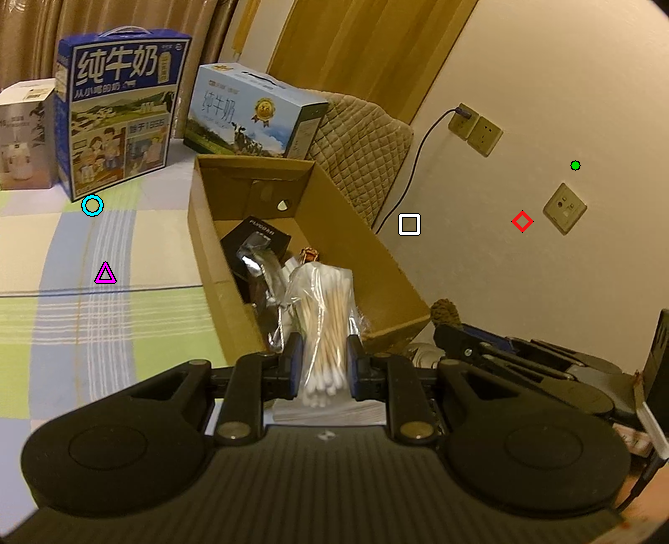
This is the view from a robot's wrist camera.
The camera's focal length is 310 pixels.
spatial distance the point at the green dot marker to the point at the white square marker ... 0.568 meters.
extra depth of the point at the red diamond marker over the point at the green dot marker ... 0.144 meters.
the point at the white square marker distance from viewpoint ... 0.989 meters.
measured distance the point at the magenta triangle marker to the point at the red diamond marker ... 0.864 meters.
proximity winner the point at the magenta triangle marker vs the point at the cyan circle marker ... The point at the magenta triangle marker.
